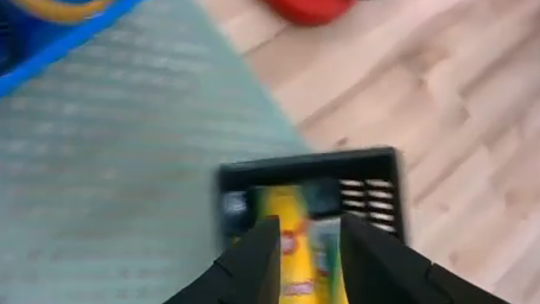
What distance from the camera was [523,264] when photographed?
0.56 metres

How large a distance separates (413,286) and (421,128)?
0.47 m

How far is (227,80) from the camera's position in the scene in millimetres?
403

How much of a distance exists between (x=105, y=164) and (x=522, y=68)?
1.965 ft

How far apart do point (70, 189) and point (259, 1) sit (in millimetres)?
268

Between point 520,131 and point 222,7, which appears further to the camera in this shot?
point 520,131

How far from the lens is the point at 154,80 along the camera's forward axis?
0.38 metres

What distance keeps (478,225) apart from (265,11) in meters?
0.41

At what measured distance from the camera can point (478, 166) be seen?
535mm

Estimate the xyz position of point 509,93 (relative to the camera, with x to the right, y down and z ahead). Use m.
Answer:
(0.358, -0.088, 0.565)

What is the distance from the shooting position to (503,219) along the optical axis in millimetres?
550

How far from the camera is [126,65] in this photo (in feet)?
1.20

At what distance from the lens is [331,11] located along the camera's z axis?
16.84 inches

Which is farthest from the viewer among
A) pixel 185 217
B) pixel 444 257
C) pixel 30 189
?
pixel 444 257

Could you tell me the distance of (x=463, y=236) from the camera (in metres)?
0.52

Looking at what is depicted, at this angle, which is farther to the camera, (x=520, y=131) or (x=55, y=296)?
(x=520, y=131)

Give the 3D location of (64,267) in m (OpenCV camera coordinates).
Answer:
(-0.182, 0.103, 0.340)

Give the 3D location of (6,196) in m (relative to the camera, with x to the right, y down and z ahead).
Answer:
(-0.223, 0.038, 0.327)

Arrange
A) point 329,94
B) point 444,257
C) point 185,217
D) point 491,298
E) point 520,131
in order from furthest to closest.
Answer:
point 520,131, point 444,257, point 329,94, point 185,217, point 491,298

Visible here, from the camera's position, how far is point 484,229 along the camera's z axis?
1.755 ft

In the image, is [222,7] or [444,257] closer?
[222,7]

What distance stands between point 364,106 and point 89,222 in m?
0.33

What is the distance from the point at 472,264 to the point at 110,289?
46.3 cm
